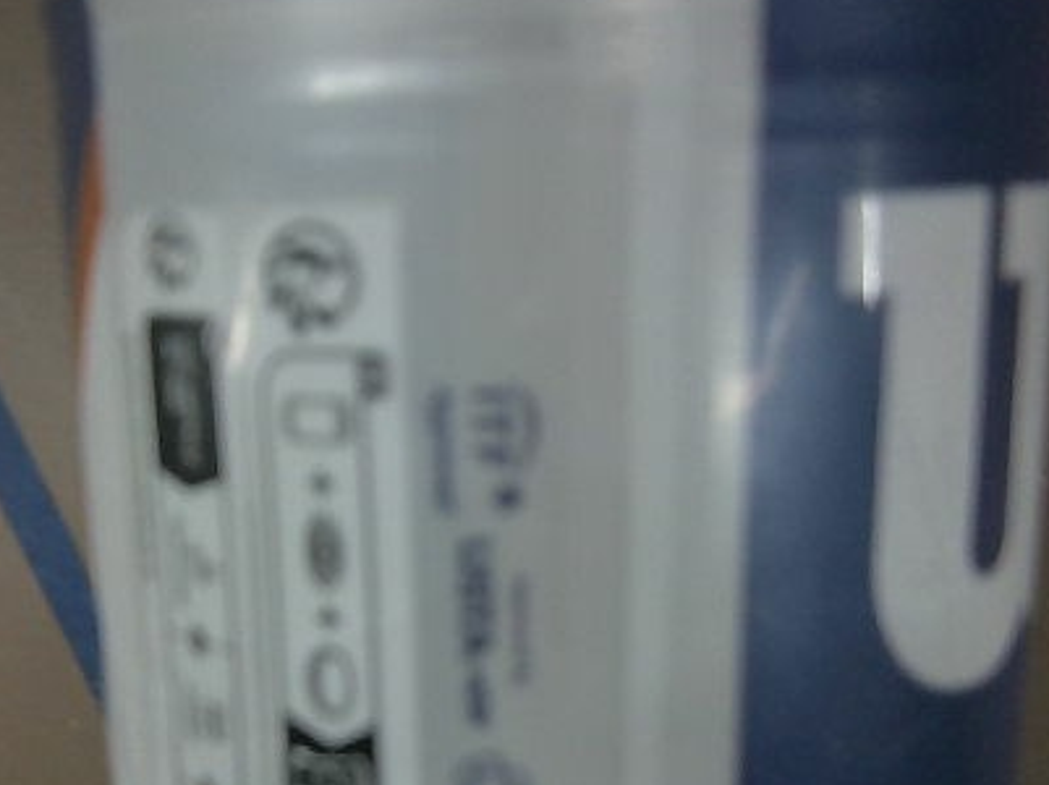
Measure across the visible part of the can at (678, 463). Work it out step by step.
Real span ≈ 7.9 cm
Opposite edges: (85, 463), (1042, 463)
Span in the image = 1042 − 85 = 957 px
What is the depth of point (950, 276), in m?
0.089
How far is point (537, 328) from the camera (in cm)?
8.3
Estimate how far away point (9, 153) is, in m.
0.218
